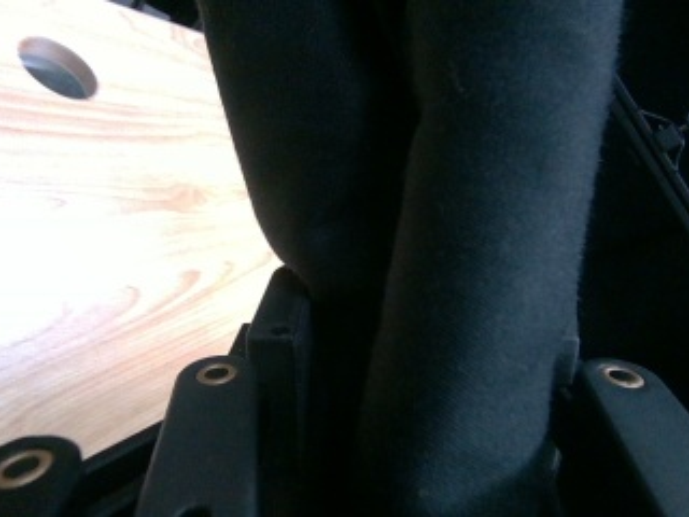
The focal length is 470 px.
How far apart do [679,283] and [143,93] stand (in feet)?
3.51

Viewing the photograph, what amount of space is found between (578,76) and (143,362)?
0.27m

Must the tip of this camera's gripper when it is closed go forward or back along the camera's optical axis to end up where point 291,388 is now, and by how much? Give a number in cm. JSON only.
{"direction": "back", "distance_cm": 3.8}

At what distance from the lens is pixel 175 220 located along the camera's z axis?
330 mm

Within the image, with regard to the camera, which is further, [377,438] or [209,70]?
[209,70]

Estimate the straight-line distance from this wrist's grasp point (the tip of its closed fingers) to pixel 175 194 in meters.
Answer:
0.27

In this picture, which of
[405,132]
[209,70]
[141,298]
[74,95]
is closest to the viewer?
[405,132]

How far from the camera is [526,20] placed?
4.5 centimetres

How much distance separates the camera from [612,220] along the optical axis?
102.4 cm

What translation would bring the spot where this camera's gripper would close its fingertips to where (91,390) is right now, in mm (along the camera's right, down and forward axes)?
(-136, 59, 119)

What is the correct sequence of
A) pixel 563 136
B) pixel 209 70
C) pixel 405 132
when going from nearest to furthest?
1. pixel 563 136
2. pixel 405 132
3. pixel 209 70

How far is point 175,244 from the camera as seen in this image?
319mm

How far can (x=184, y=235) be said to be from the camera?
12.97 inches

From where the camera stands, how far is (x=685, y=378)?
979 millimetres

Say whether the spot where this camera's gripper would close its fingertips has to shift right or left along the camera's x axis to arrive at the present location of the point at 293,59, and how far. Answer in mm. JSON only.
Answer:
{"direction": "left", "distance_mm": 17}

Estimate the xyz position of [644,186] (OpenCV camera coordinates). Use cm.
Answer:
(63.2, -15.2, 97.6)

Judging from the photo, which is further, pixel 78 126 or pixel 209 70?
pixel 209 70

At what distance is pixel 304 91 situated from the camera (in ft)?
0.23

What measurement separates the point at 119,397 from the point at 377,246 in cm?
21.3

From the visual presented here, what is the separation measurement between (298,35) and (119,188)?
277 millimetres

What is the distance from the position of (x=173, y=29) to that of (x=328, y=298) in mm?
447

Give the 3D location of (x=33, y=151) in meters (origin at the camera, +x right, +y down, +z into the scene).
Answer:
(-0.181, -0.062, 0.271)

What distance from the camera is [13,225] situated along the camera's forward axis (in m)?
0.24

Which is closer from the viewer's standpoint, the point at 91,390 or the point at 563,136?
the point at 563,136

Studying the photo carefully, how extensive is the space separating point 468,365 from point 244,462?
2.8cm

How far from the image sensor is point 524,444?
6.0cm

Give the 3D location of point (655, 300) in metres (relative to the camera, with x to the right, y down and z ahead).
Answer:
(0.670, 0.091, 1.000)
